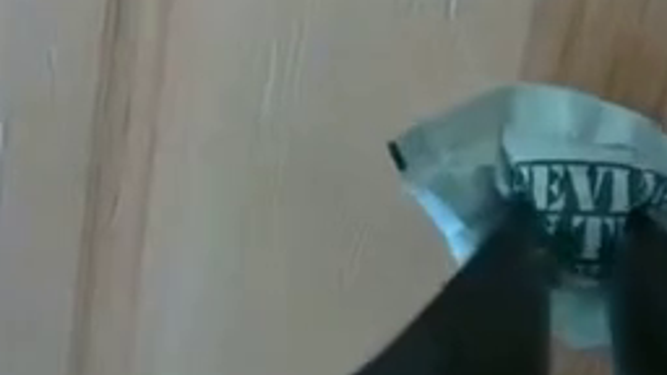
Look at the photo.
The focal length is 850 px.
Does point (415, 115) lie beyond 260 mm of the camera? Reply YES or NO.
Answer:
NO
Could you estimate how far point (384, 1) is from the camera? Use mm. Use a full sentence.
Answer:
The depth of point (384, 1) is 108 mm.
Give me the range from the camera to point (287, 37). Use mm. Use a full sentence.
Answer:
The camera sees point (287, 37) at a depth of 111 mm.
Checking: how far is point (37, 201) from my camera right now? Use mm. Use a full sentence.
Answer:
The depth of point (37, 201) is 122 mm.
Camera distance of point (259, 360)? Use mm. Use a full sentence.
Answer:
Measured from the camera, point (259, 360) is 118 mm away.
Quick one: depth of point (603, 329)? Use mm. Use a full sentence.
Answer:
The estimated depth of point (603, 329) from the camera is 102 mm.
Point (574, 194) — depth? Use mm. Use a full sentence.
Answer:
The z-distance from the camera to point (574, 194) is 94 mm.
